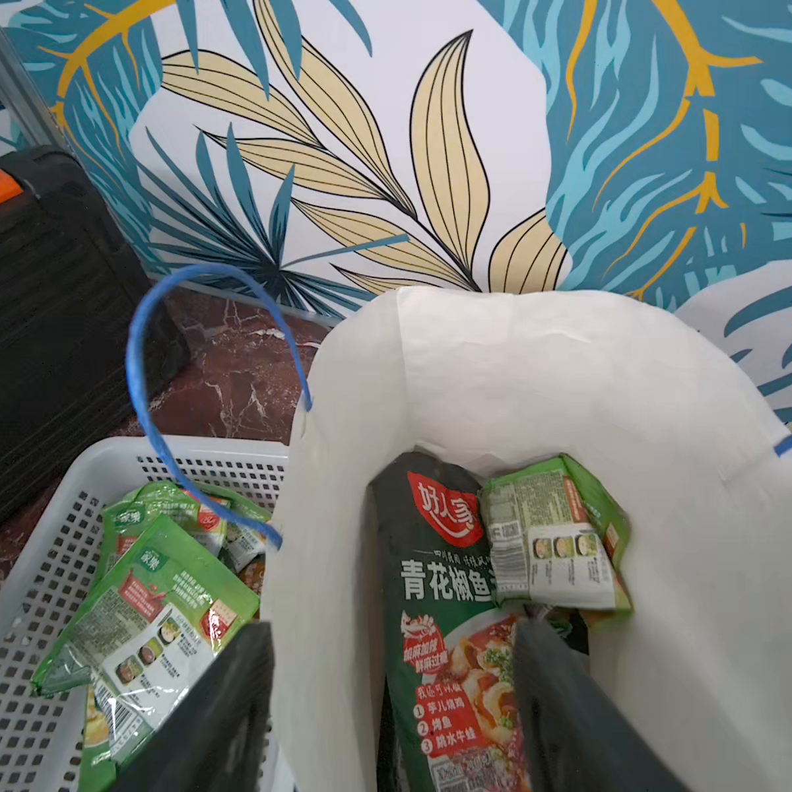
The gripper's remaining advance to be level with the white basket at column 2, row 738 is 0.134 m.
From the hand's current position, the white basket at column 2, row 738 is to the left.
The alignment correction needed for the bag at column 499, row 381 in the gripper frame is 0.085 m to the right and 0.064 m down.
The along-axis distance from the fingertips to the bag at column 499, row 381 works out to 0.257 m.
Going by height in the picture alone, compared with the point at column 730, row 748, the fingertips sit higher.
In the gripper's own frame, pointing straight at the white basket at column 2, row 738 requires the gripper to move down.
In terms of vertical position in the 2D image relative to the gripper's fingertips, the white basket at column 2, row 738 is further down.
